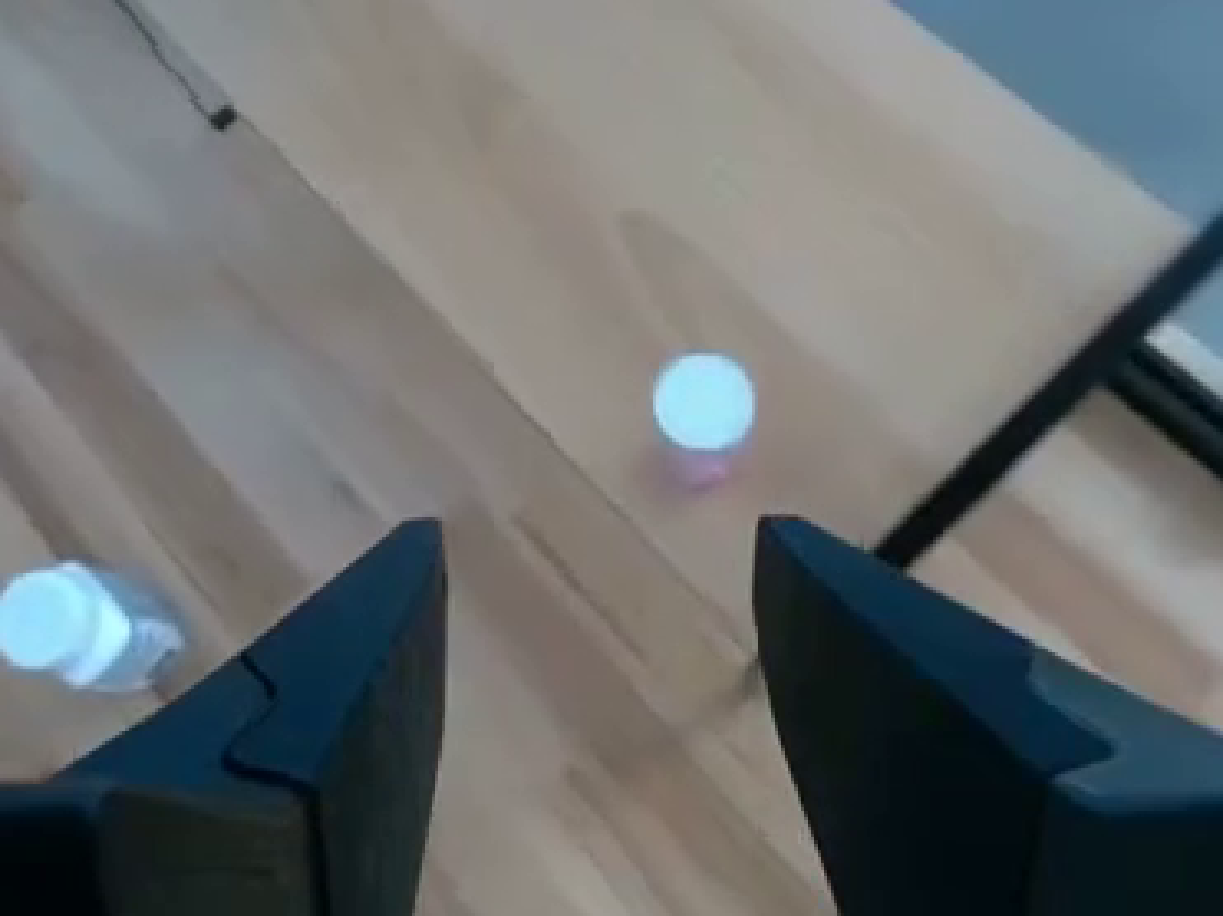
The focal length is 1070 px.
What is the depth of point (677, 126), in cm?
37.8
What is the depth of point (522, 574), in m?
0.49
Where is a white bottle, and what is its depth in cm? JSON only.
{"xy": [80, 627], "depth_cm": 42.6}
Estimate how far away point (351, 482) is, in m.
0.52
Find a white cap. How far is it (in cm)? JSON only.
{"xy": [703, 387], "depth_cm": 28.7}
